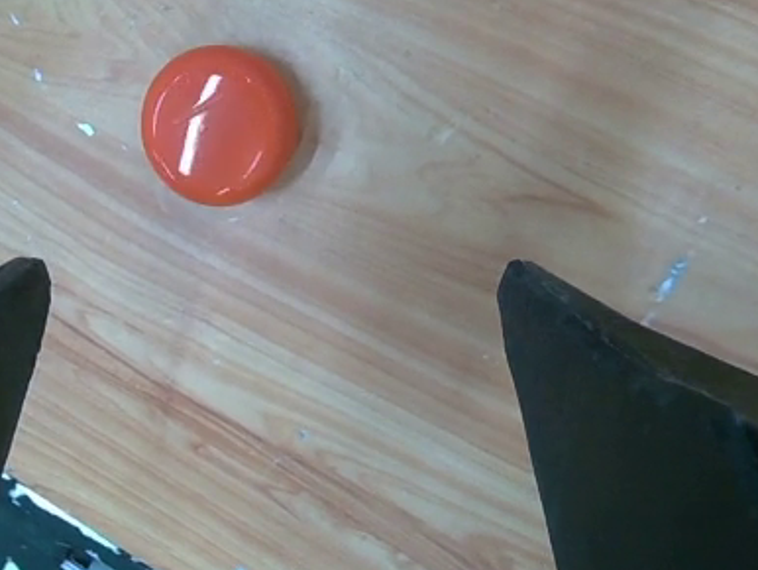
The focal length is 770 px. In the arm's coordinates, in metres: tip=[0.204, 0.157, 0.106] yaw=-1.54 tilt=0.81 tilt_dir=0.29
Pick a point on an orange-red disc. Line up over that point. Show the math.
Orange-red disc: pixel (220, 109)
Where the gripper would land: (363, 218)
Error right in the picture: about -0.039 m
Error up in the picture: about 0.034 m
Picture right, in the arm's axes = (cos(yaw), sin(yaw)) = (cos(-1.54), sin(-1.54)) = (0.031, -1.000)
Picture up, in the arm's axes = (-sin(yaw), cos(yaw)) = (1.000, 0.031)
Move = error right * picture right + error up * picture up = -0.039 * (0.031, -1.000) + 0.034 * (1.000, 0.031) = (0.033, 0.040) m
New position = tip + move = (0.204, 0.157) + (0.033, 0.040) = (0.237, 0.197) m
Distance to move = sqrt(0.033^2 + 0.040^2) = 0.052 m
Already lined up (within 0.02 m)? 0.052 >= 0.02, so no
